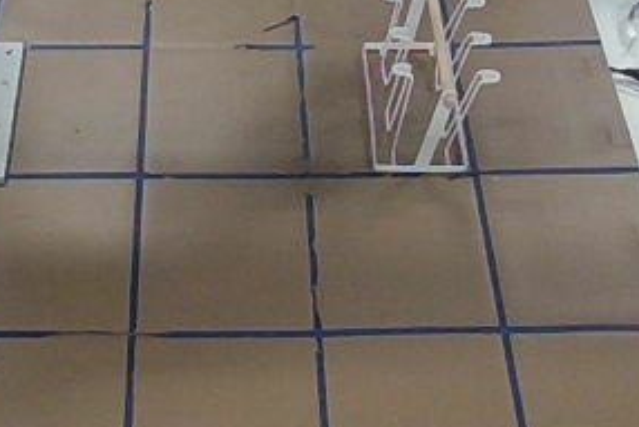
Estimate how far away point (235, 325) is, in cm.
106.6
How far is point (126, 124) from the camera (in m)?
1.225
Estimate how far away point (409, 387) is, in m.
1.022
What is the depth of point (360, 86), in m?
1.252
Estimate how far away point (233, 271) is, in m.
1.109
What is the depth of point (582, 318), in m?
1.063
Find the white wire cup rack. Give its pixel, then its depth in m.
(418, 103), 1.228 m
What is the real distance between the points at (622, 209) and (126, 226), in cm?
68.9
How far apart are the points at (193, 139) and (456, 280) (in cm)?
42.3
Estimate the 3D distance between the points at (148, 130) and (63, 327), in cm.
32.5
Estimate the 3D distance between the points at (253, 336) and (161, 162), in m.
0.293
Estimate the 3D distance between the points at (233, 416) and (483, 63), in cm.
67.4
